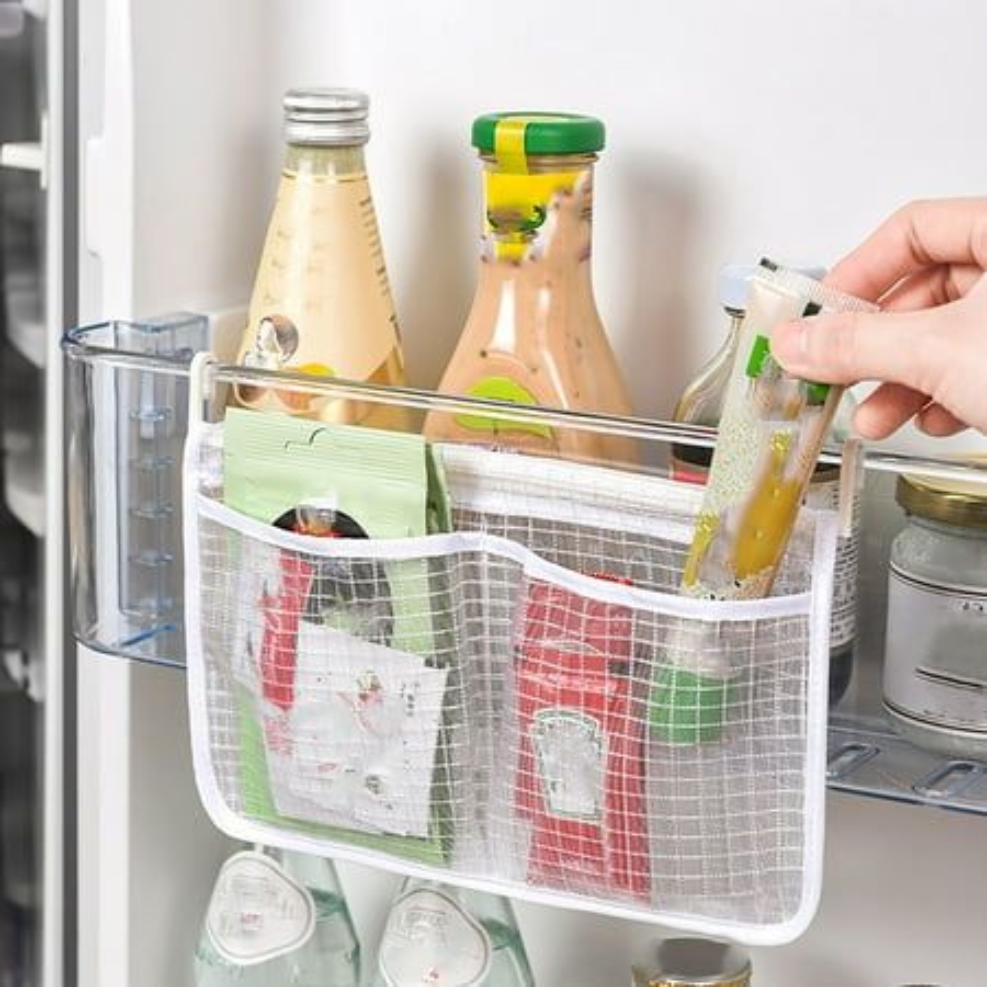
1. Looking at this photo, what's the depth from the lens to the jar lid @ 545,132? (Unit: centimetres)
129.2
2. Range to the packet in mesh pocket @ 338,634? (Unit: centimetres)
127.9
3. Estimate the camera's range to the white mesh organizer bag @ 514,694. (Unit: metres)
1.260
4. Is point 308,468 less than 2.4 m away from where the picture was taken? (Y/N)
Y.
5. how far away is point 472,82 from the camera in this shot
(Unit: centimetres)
142.0
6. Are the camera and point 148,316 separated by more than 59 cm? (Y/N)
Y.
